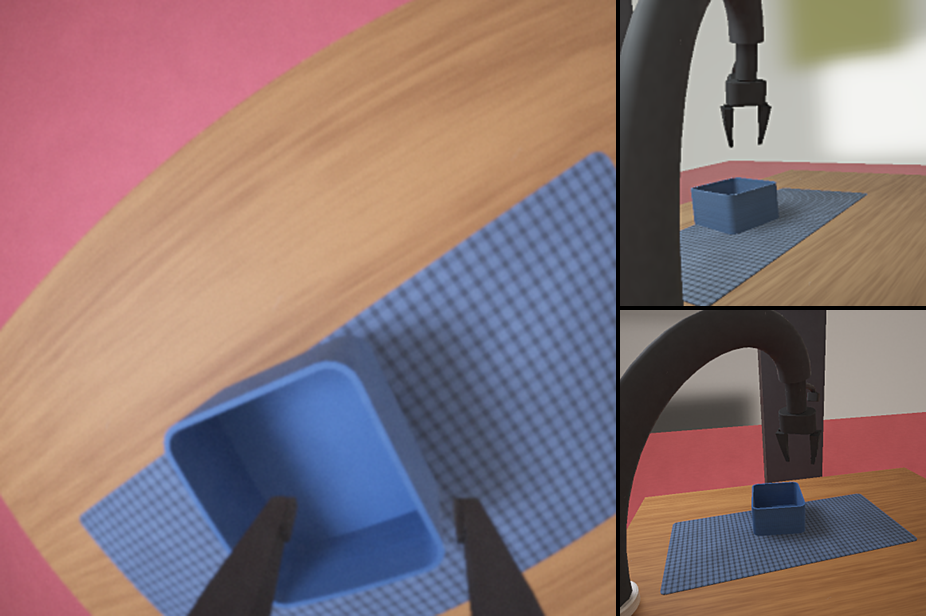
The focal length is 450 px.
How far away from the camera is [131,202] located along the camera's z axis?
0.328m

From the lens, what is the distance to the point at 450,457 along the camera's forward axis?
0.964 ft

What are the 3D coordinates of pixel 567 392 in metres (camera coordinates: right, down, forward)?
(0.178, 0.060, 0.269)

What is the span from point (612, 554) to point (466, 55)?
1.372ft

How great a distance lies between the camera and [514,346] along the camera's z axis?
0.902 ft

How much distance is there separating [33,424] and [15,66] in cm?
137.3

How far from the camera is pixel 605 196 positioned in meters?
0.248

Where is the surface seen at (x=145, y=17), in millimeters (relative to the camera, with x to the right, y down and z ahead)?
(-485, -784, 1006)

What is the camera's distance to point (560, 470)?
276 millimetres

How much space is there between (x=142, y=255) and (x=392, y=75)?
225mm

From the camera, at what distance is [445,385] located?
0.289m

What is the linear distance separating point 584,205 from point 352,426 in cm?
22.2

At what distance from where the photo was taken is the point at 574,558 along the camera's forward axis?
11.13 inches

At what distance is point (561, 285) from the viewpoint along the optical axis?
263mm

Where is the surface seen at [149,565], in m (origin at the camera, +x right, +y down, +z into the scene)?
(-0.166, 0.246, 0.372)

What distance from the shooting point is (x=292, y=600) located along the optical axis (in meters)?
0.257

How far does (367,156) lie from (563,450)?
0.253 metres
